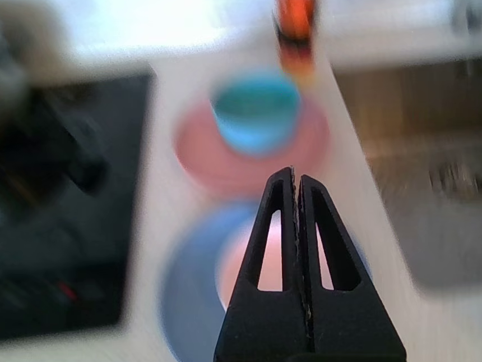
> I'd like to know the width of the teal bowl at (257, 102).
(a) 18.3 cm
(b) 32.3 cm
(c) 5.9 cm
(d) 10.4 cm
d
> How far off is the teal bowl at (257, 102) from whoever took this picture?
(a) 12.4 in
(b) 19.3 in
b
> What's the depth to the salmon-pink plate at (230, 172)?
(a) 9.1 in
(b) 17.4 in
b
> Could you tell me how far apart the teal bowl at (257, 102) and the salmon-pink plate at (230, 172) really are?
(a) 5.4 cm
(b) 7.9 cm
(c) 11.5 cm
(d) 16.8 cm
c
